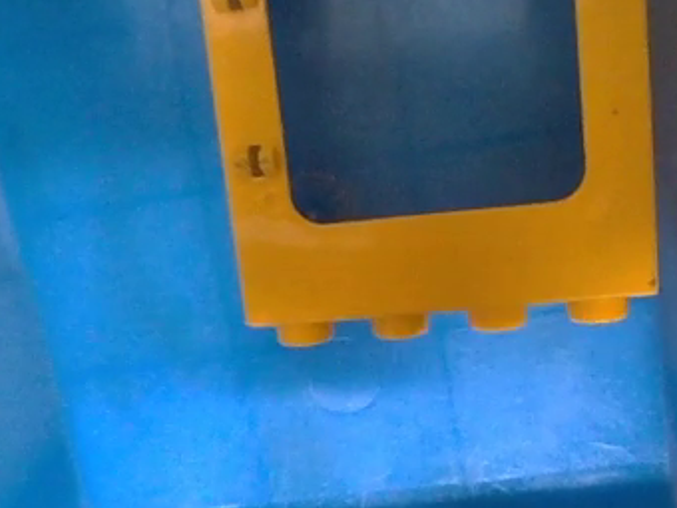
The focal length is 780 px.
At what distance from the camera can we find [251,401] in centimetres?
16.0

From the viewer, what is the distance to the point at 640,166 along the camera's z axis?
0.365 ft

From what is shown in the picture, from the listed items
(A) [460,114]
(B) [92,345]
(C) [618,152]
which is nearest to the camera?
(C) [618,152]

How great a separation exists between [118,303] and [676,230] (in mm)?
107

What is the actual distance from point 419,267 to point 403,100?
3.9 cm

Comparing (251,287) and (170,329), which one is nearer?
(251,287)

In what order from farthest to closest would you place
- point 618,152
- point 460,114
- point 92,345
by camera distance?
1. point 92,345
2. point 460,114
3. point 618,152

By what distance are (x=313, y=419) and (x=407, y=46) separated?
0.247 feet

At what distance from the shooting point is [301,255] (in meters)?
0.120

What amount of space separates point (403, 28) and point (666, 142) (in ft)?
0.161

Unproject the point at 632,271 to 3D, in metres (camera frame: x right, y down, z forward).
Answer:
(0.044, 0.003, 0.115)

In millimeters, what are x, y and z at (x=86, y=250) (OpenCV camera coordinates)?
(-51, -1, 159)

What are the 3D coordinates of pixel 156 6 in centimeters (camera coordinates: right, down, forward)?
(-3.4, -4.7, 14.8)

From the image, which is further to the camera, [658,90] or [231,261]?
[231,261]

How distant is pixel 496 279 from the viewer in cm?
11.7

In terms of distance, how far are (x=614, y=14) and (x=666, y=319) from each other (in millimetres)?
61

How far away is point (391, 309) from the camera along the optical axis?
12.0 centimetres

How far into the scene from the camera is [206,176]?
153 millimetres

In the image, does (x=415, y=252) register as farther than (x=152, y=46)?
No

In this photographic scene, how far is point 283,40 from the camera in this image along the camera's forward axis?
14.2 centimetres

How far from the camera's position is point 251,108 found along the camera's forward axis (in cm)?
11.8

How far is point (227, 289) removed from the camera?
6.15 inches

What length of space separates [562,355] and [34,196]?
109 millimetres
